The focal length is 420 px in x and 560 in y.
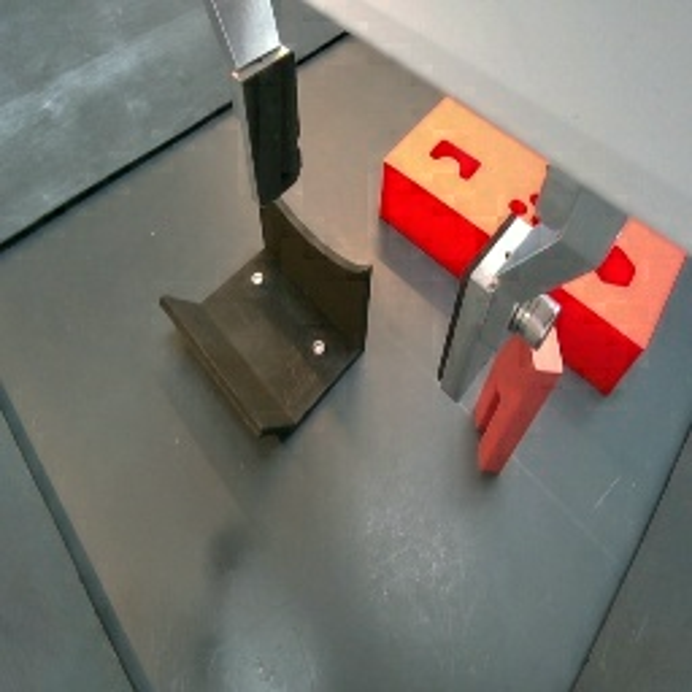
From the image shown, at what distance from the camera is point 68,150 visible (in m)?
0.406

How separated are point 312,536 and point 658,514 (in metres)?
0.231

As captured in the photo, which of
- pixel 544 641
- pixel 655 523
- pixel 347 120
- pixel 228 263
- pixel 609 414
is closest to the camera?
pixel 544 641

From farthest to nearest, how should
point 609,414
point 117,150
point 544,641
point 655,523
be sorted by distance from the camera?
point 117,150
point 609,414
point 655,523
point 544,641

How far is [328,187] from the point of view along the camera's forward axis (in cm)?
43.0

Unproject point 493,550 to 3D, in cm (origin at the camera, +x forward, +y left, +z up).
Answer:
(27.7, -10.2, -10.1)

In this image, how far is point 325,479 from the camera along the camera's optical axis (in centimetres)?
29.6

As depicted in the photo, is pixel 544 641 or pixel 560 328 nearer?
pixel 544 641

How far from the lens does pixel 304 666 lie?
24.7cm

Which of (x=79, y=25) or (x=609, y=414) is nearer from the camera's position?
(x=609, y=414)

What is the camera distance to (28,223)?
392mm

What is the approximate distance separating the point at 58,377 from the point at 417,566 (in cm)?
29.2

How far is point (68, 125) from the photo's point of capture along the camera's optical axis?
0.406 m

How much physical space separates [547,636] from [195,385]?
0.273m

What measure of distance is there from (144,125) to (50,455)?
0.272 metres

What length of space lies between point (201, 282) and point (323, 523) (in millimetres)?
194

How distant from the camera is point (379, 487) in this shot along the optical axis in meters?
0.295

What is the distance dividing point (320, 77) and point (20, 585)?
1.563 feet

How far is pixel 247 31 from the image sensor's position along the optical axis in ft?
0.489

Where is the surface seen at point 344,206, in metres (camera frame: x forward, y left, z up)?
(0.418, -0.006, 0.104)

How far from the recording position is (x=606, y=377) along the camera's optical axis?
0.318 meters

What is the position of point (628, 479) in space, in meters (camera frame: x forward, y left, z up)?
(0.299, -0.208, -0.072)

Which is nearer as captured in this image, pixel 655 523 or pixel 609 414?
pixel 655 523
